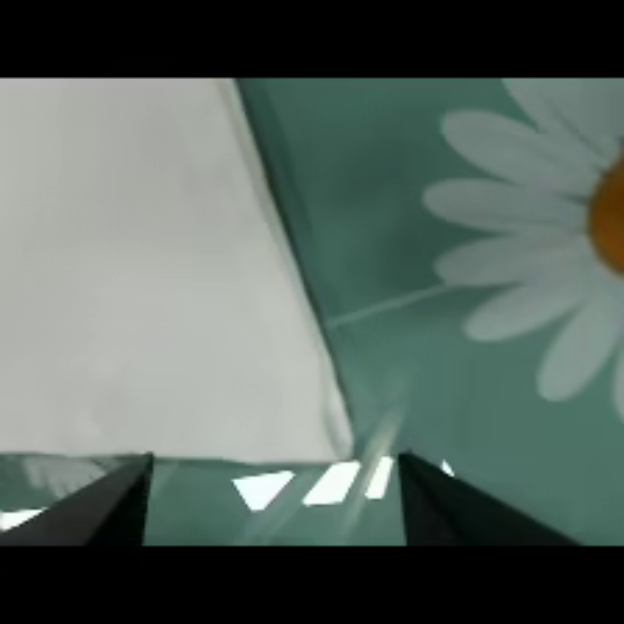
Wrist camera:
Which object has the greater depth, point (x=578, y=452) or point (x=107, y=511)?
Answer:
point (x=578, y=452)
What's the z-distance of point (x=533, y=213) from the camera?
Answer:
around 174 mm
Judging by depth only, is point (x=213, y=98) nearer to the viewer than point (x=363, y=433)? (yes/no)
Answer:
yes
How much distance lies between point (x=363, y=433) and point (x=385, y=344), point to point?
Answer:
around 42 mm
